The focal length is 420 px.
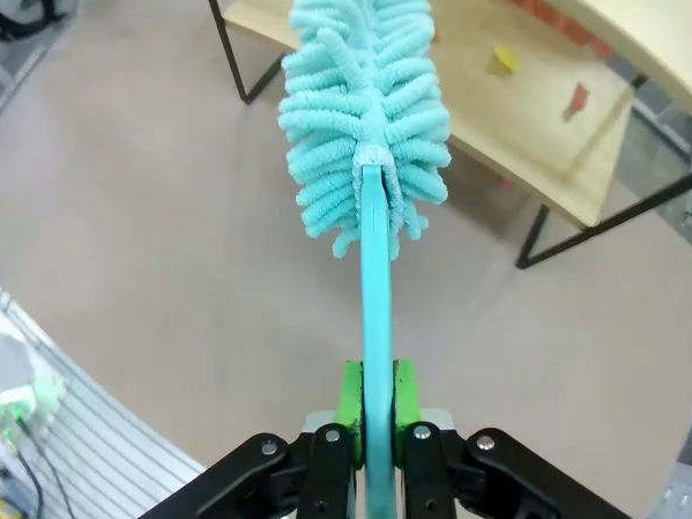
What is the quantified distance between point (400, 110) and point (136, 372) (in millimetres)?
441

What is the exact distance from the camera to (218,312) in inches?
17.92

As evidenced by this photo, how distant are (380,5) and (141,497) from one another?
0.699m

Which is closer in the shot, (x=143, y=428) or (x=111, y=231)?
(x=111, y=231)

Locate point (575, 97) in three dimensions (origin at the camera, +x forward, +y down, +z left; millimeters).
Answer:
(345, -159, -225)

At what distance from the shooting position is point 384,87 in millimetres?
138

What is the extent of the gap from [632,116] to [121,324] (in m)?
2.088

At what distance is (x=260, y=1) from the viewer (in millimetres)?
350

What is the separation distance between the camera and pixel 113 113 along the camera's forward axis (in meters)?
0.497

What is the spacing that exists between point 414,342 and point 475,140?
234 millimetres

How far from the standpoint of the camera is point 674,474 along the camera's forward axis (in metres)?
1.098

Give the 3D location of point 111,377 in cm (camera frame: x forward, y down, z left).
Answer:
(43.5, 14.1, 28.3)

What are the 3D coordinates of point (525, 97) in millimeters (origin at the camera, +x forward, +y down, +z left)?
(342, -150, -165)

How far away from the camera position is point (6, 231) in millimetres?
461

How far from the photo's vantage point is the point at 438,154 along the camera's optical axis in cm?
14.1

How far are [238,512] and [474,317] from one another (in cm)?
41.5

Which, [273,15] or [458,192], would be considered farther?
[458,192]

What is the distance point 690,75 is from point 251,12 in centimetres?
36.4

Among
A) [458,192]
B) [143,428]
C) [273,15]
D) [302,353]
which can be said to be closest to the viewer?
[273,15]

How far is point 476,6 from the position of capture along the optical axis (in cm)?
36.2

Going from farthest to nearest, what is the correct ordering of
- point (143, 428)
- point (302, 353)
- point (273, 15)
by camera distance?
1. point (143, 428)
2. point (302, 353)
3. point (273, 15)

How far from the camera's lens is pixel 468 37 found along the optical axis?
0.353 meters

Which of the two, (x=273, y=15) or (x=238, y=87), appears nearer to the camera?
(x=273, y=15)
